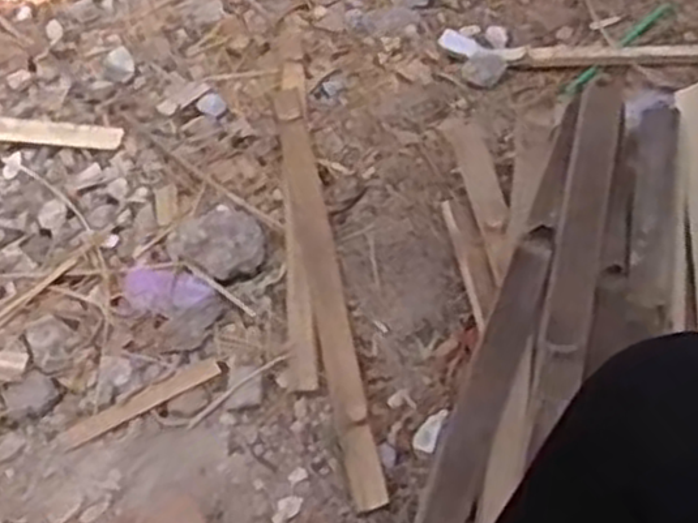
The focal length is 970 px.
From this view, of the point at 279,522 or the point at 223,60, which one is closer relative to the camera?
the point at 279,522

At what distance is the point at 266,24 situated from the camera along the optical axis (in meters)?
1.22

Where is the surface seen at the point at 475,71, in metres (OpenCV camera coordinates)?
(0.154, -0.232, 1.183)

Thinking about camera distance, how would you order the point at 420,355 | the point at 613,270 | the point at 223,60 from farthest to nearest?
1. the point at 223,60
2. the point at 420,355
3. the point at 613,270

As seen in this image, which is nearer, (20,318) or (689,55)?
(20,318)

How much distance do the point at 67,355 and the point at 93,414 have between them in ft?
0.21

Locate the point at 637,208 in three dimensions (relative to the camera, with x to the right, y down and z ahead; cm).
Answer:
(26.9, -5.1, 92.5)

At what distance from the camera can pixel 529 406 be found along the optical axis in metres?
0.83

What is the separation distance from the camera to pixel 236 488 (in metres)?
0.91

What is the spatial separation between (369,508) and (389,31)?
0.63 m

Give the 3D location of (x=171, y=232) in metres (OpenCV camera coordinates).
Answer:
(-0.190, -0.031, 1.028)

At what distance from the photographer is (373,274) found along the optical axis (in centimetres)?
104.5

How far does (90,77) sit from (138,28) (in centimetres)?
10.3

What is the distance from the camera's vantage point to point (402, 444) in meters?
0.93

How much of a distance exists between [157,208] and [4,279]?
0.18m

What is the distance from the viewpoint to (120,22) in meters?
1.21

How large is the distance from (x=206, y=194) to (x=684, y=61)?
2.052 feet

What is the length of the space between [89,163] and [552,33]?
2.034 feet

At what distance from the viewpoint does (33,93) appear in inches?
44.42

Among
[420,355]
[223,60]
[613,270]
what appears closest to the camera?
[613,270]

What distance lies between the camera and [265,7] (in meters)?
1.23

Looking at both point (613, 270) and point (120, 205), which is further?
point (120, 205)

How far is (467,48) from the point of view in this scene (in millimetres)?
1231
